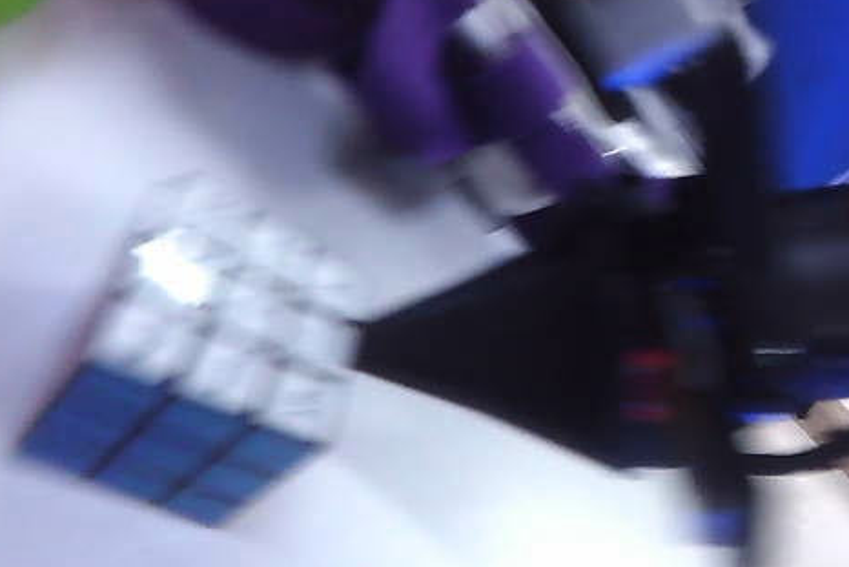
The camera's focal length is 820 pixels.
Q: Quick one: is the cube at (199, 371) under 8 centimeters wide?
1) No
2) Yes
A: 2
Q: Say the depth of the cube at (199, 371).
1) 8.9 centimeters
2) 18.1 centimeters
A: 2
